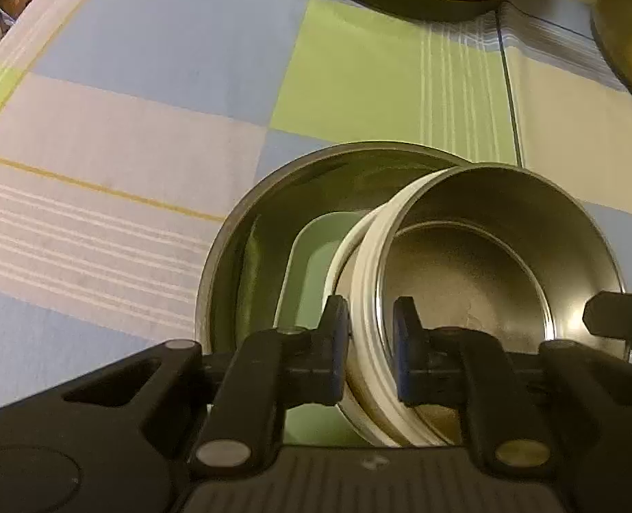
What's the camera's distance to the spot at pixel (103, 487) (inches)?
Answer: 2.2 inches
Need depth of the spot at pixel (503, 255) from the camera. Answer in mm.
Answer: 202 millimetres
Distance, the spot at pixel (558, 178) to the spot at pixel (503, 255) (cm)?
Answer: 17.7 centimetres
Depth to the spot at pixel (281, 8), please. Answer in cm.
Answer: 37.0 centimetres
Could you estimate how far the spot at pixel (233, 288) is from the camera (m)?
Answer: 0.237 metres
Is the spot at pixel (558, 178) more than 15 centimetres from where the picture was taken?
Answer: yes
